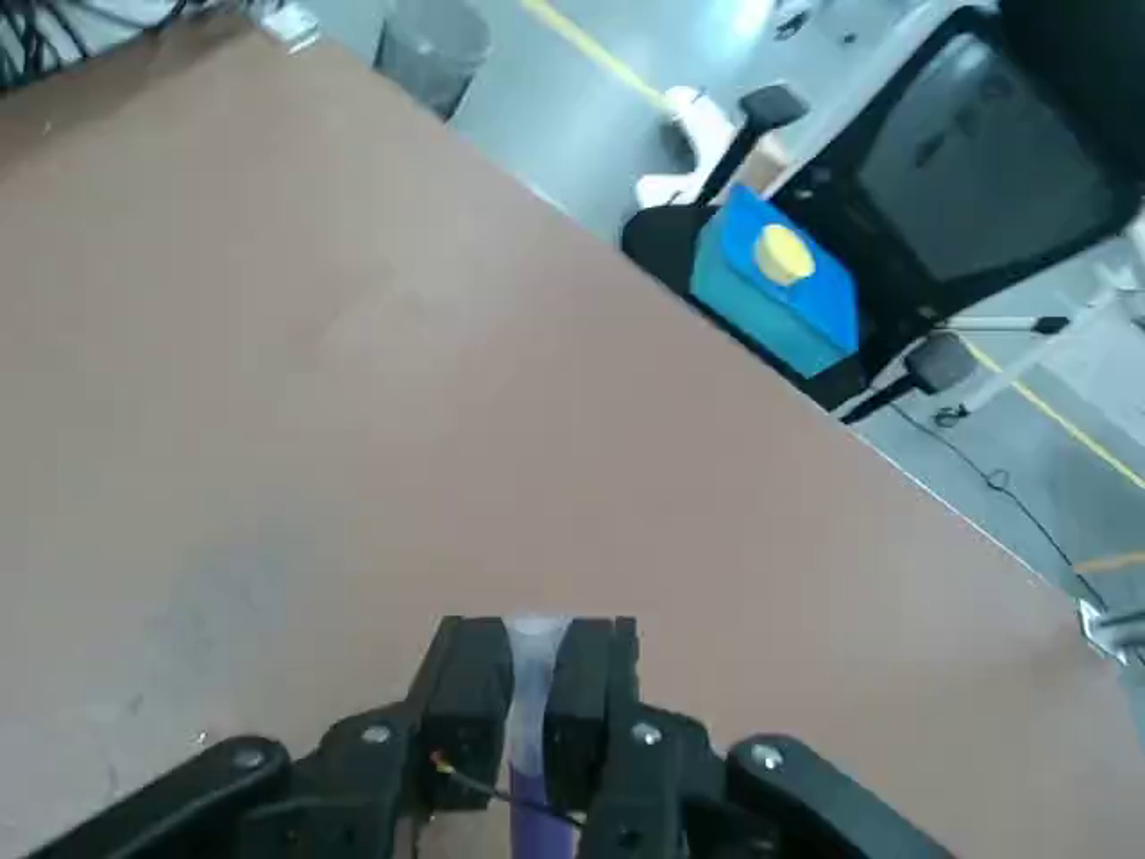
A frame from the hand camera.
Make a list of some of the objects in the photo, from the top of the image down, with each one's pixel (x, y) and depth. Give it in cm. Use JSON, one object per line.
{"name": "gray trash can", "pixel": [433, 49], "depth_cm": 162.1}
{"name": "black office chair", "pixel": [1009, 144], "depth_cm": 127.5}
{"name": "yellow cylinder", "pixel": [782, 256], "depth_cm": 125.1}

